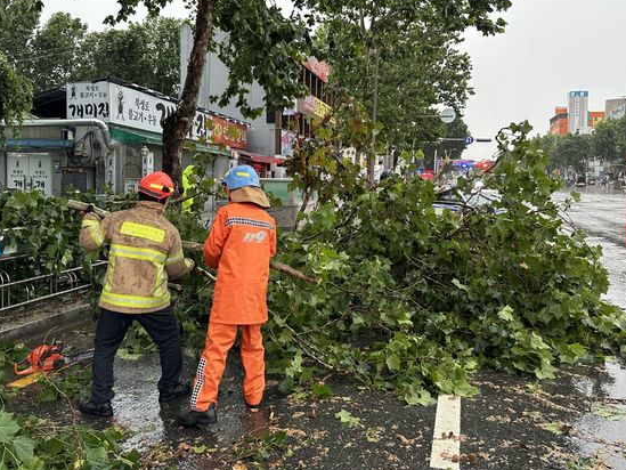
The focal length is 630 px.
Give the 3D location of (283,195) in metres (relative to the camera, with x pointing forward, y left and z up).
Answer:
(13.15, 0.63, 0.83)

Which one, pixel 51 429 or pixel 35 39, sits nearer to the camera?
pixel 51 429

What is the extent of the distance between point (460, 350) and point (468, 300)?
685 millimetres

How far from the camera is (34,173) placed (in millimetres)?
18898

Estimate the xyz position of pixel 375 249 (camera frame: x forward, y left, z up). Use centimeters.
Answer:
(684, -68, -15)

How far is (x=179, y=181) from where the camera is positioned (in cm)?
845

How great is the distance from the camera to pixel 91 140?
1787 centimetres

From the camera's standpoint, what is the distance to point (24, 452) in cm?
283

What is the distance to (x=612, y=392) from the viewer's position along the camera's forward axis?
500 centimetres

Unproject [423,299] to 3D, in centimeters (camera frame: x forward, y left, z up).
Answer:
(656, -114, -66)

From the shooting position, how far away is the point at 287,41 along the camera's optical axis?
7865 millimetres

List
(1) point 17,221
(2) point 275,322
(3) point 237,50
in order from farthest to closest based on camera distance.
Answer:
(3) point 237,50 → (1) point 17,221 → (2) point 275,322

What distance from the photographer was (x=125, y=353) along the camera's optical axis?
18.8ft

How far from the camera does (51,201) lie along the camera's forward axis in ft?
21.3

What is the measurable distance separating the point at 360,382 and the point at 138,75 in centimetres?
3611

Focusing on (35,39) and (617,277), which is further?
(35,39)

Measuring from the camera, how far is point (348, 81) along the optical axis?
25.8 meters

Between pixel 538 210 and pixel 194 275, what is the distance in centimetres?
356

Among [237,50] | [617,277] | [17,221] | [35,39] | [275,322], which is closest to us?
[275,322]

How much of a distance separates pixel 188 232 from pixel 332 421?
2.95 metres

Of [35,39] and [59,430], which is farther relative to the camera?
[35,39]

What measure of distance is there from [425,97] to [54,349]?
2999cm

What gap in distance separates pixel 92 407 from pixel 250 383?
3.47 feet
